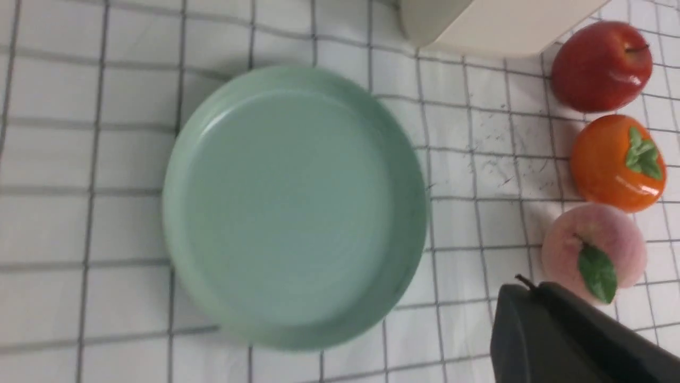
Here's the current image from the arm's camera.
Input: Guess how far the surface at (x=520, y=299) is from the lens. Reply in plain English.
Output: The camera is 10.5 centimetres from the surface at (x=520, y=299).
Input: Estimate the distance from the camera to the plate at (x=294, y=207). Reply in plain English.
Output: 32.8 centimetres.
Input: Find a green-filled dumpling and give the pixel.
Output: I don't see a green-filled dumpling.
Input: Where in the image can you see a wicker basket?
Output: I can't find the wicker basket in this picture.
